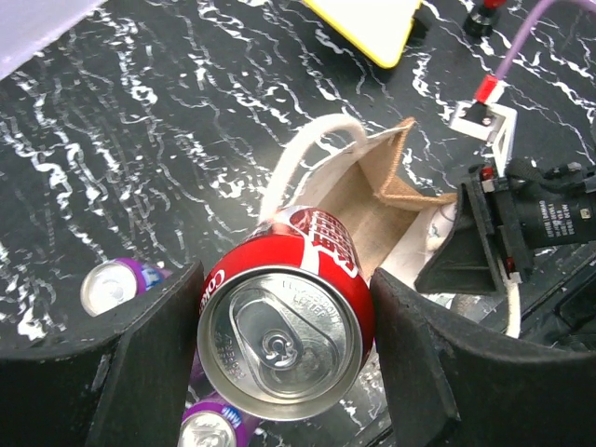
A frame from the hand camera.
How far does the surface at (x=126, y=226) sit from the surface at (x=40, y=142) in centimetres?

Straight line: 19.0 centimeters.

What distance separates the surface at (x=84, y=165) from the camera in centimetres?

Somewhere near 50.5 centimeters.

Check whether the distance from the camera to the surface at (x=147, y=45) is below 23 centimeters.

No.

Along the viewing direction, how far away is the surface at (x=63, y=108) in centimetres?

Roughly 52.7 centimeters.

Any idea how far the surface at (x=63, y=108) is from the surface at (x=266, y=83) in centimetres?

Close to 30.0 centimeters.

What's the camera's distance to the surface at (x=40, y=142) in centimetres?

It's about 51.9 centimeters away.

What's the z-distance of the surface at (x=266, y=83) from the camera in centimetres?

I'd say 50.7 centimeters.

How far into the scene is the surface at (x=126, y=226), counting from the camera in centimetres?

It's 48.0 centimeters away.

